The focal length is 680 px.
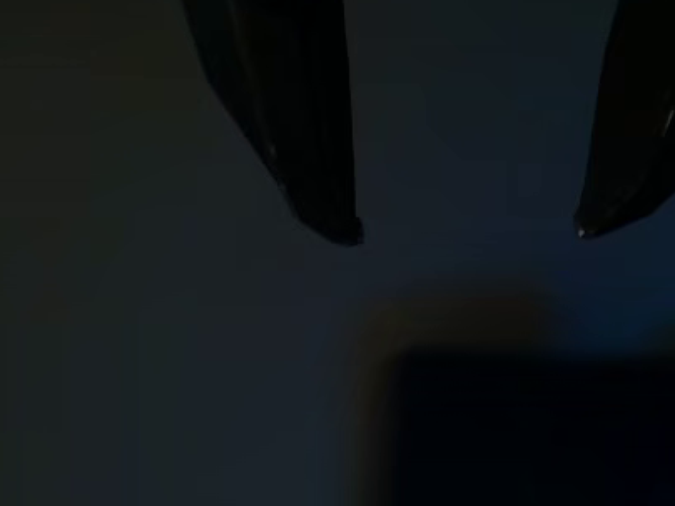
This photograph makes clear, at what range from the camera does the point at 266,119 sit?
0.07 meters

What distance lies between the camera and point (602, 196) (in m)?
0.10

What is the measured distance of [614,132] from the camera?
91mm

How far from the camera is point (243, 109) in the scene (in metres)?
0.07

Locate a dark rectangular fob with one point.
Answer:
(547, 500)

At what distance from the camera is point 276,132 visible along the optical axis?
7.2 cm

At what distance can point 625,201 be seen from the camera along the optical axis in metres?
0.09

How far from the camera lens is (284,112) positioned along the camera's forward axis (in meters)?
0.07

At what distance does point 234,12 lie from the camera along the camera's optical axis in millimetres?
65

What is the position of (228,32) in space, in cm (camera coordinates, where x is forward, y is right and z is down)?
(6.6, -1.0, -2.1)

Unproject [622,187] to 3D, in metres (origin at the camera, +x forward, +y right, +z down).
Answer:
(0.087, 0.038, -0.009)

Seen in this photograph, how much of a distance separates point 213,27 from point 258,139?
0.039ft
